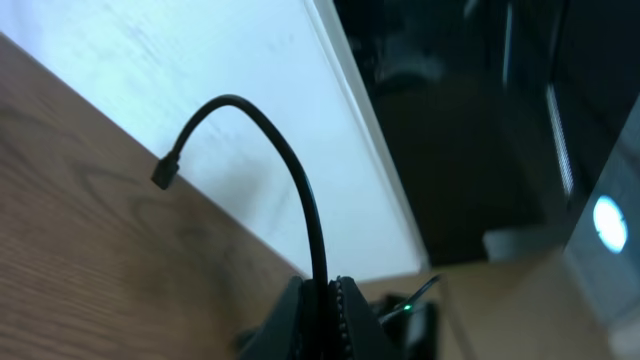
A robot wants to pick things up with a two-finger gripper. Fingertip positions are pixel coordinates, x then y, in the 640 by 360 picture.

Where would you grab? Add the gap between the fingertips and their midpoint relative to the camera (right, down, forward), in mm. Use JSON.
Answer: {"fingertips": [[144, 170], [175, 179]], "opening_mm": 64, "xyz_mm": [-264, -9, 530]}

